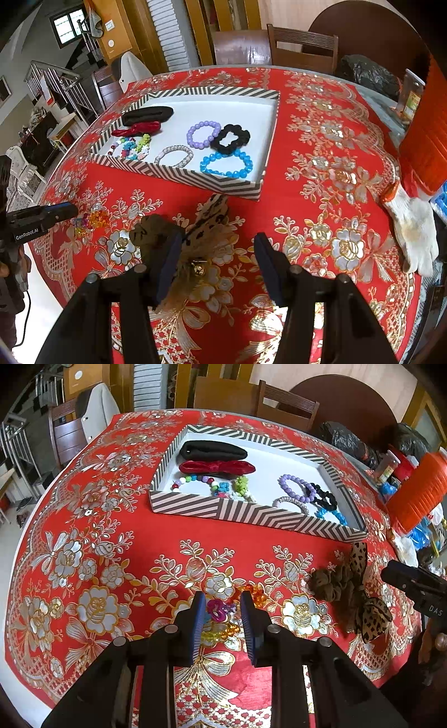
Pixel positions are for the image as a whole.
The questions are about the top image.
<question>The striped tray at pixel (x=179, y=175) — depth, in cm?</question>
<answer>The camera is 21.1 centimetres from the striped tray at pixel (x=179, y=175).</answer>
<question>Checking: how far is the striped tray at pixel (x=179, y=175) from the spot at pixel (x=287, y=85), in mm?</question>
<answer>I'd say 383 millimetres.</answer>
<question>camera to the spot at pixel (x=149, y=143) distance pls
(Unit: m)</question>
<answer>0.296 metres or so.</answer>
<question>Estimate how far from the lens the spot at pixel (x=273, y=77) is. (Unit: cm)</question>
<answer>That's 40.2 centimetres.</answer>
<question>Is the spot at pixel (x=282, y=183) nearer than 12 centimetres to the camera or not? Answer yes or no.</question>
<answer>No</answer>
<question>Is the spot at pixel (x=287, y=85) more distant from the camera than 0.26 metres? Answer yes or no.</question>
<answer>Yes</answer>
